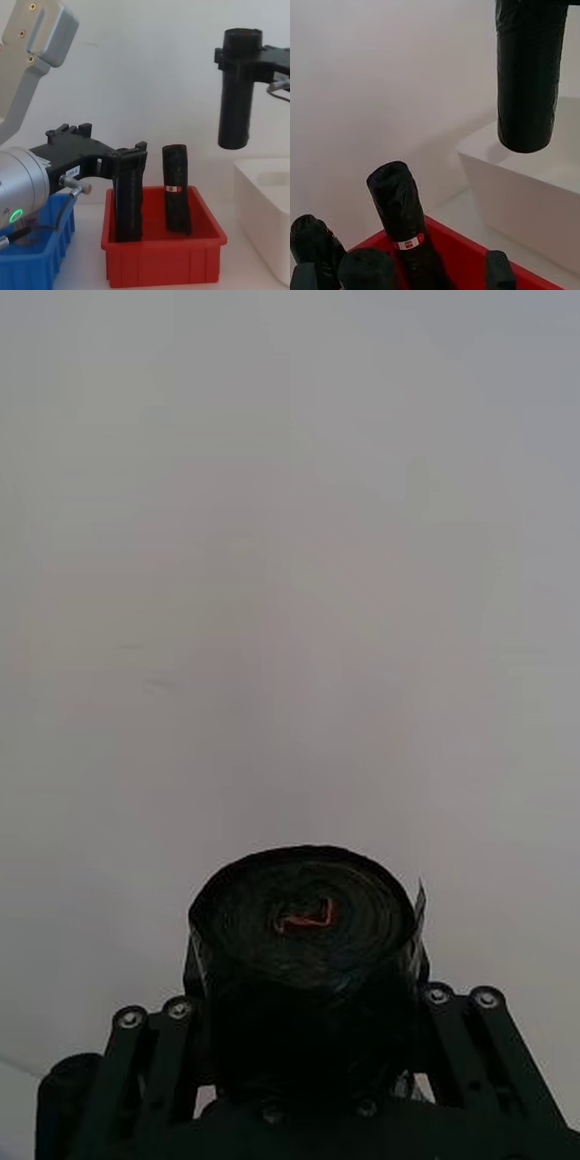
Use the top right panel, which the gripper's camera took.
The camera is separated from the spot at (404, 53) by 56 centimeters.
The camera sees the spot at (512, 18) at a depth of 24 centimeters.
The direct distance between the spot at (310, 232) and the spot at (396, 118) works out to 26 centimeters.
From the lens, the spot at (393, 112) is about 57 centimeters away.
distance from the spot at (323, 173) to the spot at (404, 53) is roughly 20 centimeters
Of the spot at (310, 232) and the spot at (323, 173), the camera is closer to the spot at (310, 232).
As far as I can tell, the spot at (516, 249) is 52 centimeters from the camera.
